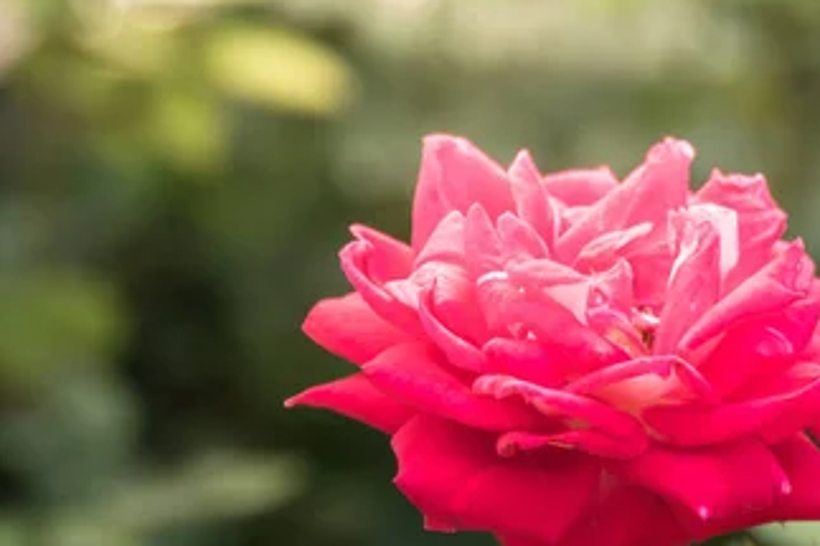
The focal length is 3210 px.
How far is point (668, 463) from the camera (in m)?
0.436
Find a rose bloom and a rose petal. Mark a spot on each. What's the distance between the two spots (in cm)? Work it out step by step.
Rose bloom: pixel (590, 359), depth ≈ 44.4 cm
Rose petal: pixel (491, 483), depth ≈ 43.4 cm
Offset across the image ≈ 2.1 cm
Depth offset = 44.4 - 43.4 = 1.0 cm
Total distance = √(offset across the image² + depth offset²) = √(2.1² + 1.0²) = 2.3 cm
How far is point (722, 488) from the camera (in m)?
0.430
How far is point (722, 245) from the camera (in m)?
0.462
